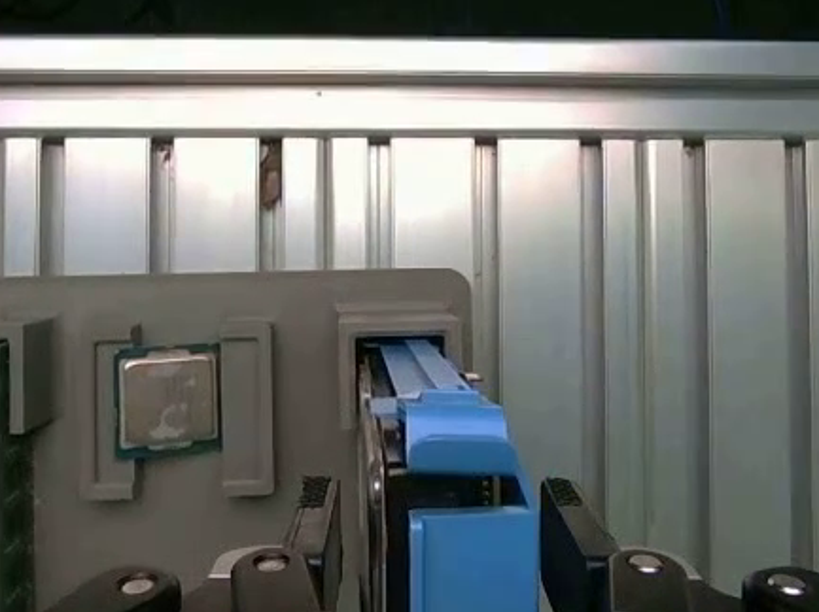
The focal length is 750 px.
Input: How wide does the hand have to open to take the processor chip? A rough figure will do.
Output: Approx. 33 millimetres
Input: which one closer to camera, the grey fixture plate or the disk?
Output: The disk
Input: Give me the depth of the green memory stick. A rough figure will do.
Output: Approx. 247 millimetres
